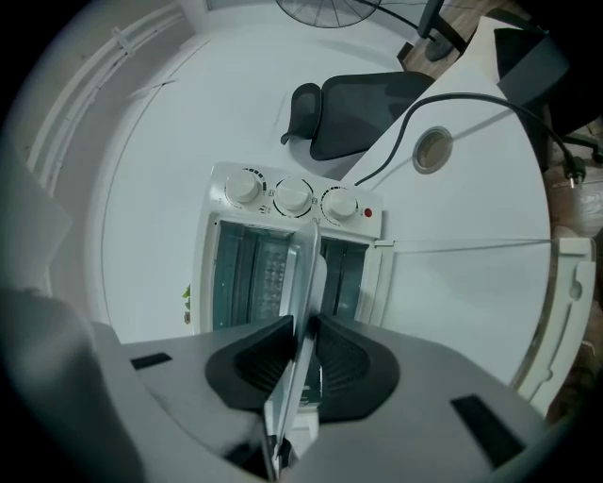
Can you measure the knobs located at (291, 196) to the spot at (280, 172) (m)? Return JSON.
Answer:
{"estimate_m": 0.046}
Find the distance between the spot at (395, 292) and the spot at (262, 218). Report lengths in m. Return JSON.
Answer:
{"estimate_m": 0.193}
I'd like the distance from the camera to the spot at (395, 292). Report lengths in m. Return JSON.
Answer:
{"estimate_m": 0.158}
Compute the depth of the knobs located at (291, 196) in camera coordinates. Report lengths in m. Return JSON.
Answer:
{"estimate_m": 0.158}
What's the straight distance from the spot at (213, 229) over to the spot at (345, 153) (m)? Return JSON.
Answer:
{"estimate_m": 0.429}
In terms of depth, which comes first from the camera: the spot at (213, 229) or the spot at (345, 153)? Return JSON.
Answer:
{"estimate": "spot at (213, 229)"}
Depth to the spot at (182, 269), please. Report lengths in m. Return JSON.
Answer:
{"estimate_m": 0.529}
